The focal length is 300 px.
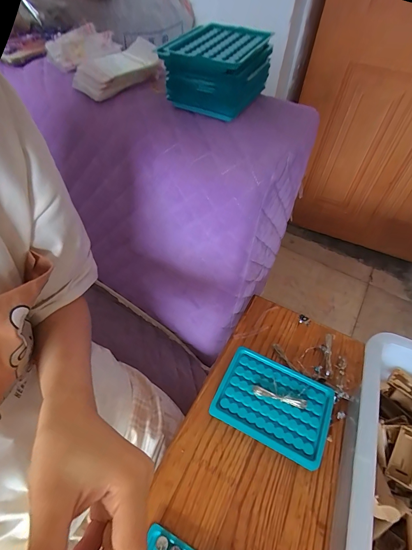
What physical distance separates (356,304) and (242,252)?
939 mm

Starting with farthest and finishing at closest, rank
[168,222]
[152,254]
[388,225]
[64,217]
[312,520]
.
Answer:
[388,225] → [152,254] → [168,222] → [312,520] → [64,217]

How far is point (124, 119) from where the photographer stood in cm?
38.6

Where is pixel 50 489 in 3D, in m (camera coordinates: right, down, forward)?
(-0.086, 0.118, 0.163)

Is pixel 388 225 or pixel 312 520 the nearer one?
pixel 312 520

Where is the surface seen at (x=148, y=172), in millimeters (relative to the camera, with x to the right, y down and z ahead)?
(-76, -135, 389)

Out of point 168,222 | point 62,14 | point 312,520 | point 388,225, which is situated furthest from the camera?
point 388,225

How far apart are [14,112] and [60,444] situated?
0.744ft

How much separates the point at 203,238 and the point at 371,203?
1.079 meters

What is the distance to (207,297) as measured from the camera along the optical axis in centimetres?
44.9

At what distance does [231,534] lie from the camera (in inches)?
11.57

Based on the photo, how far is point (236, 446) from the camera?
0.344 meters

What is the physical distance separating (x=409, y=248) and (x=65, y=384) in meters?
1.391

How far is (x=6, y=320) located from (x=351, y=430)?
0.383m

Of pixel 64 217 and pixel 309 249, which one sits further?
pixel 309 249

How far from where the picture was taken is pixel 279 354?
42.3 centimetres

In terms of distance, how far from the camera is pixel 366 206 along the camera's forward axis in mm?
1222

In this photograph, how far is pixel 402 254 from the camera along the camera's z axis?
4.131 feet

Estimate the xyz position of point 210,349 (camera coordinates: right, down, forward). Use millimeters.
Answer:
(9, 135, 536)

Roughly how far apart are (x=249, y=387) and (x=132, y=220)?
0.944 feet

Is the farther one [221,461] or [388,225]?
[388,225]

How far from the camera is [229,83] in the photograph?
330 millimetres

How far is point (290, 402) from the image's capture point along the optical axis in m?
0.360
